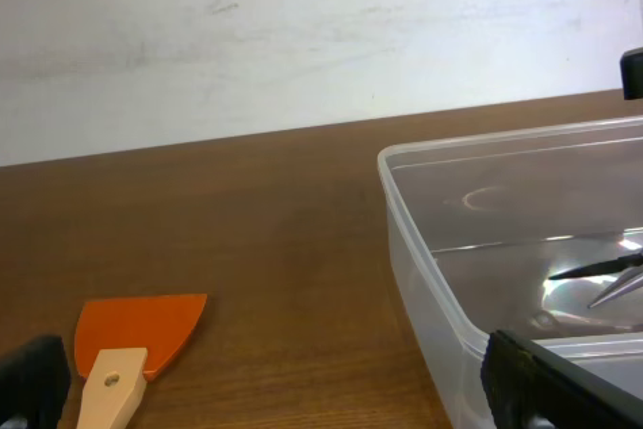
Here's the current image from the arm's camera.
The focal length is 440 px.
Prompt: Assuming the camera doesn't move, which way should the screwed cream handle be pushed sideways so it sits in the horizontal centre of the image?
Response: right

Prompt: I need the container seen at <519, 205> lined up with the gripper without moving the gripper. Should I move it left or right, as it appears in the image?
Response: left

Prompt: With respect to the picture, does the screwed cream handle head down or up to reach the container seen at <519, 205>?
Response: up

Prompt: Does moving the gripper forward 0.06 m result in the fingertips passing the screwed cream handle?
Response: No

